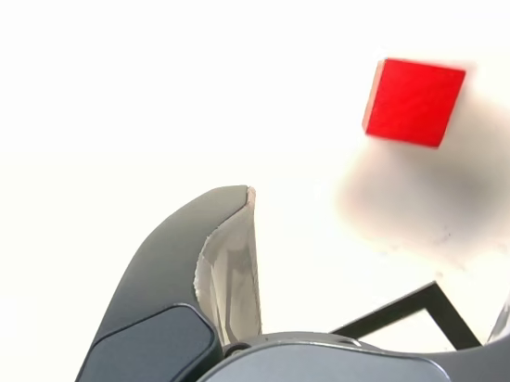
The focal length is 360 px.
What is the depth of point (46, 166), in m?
0.307
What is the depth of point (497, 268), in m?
0.251
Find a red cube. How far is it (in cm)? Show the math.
Position in the image: (414, 95)
Edges: (371, 93), (452, 109)
Size in the image = √((452 − 371)² + (109 − 93)²) = 83 px
Physical size ≈ 4.1 cm
Distance = focal length × physical size ÷ size in the image = 360 × 4.1 ÷ 83 = 17.8 cm
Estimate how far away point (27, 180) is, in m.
0.318
